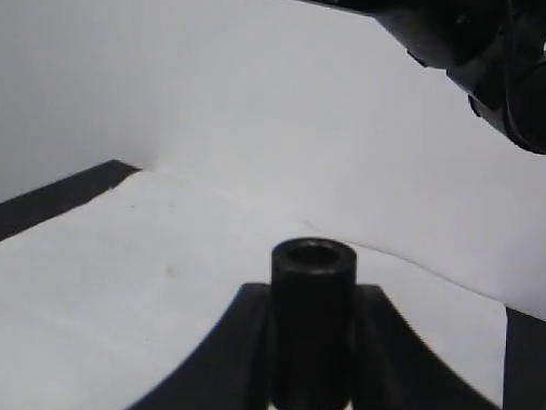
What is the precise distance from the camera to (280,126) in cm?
73.7

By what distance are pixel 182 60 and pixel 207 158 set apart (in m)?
0.15

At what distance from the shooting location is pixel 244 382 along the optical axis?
0.08 metres

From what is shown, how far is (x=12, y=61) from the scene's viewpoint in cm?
88.0

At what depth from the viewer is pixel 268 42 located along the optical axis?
2.262 ft

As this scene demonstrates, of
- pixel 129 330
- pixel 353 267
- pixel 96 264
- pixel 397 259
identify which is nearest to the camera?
pixel 353 267

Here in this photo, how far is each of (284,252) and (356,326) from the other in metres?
0.02

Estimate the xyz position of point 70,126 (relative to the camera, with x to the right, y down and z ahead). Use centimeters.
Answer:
(-32.9, -13.0, 88.9)

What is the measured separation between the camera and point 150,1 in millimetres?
733

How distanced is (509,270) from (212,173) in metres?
0.44

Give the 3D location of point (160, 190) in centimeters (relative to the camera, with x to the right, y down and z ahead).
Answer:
(-17.6, -2.3, 84.8)

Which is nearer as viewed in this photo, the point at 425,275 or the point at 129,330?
the point at 129,330

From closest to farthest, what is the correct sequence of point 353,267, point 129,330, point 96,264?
point 353,267 → point 129,330 → point 96,264

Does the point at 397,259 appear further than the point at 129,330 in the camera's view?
Yes

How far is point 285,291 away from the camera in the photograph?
102 millimetres

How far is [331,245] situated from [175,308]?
1.689 ft

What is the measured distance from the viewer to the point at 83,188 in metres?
0.80

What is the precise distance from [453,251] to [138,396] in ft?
1.44

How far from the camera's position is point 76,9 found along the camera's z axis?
0.79m

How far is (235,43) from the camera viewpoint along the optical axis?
709 millimetres

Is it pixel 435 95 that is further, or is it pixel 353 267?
pixel 435 95

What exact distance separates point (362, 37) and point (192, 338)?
399mm

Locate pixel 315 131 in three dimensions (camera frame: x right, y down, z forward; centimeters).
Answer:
(5.7, -10.0, 72.0)
